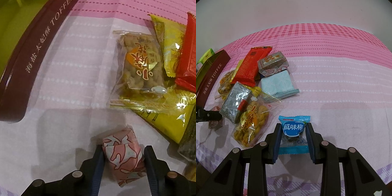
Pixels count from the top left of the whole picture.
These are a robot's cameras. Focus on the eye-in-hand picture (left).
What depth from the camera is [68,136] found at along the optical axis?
4.97 inches

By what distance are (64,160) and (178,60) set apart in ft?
0.503

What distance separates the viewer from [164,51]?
119 mm

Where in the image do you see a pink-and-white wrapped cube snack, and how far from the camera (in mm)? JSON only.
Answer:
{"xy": [123, 158], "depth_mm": 99}

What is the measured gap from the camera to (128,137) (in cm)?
10.5

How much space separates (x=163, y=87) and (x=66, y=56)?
106 millimetres

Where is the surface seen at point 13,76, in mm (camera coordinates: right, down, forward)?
(-74, -21, 100)

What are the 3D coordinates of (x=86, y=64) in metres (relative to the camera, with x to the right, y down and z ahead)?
(-0.013, -0.036, 0.142)

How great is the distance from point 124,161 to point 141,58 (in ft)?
0.294

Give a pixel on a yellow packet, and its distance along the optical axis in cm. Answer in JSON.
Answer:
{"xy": [167, 114], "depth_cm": 11.4}

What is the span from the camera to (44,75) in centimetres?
14.1

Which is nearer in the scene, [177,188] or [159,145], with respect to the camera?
[177,188]

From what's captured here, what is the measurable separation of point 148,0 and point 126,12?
0.184 ft

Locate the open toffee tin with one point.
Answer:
(13, 52)

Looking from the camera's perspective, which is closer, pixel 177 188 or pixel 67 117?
pixel 177 188

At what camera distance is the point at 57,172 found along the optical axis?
119mm

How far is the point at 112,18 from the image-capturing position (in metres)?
0.155

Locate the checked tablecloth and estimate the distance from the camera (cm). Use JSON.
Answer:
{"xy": [57, 74], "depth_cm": 14.0}

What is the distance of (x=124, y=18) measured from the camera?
155 millimetres

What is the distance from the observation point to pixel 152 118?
4.69 inches

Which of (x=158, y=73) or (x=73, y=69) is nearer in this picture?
(x=158, y=73)
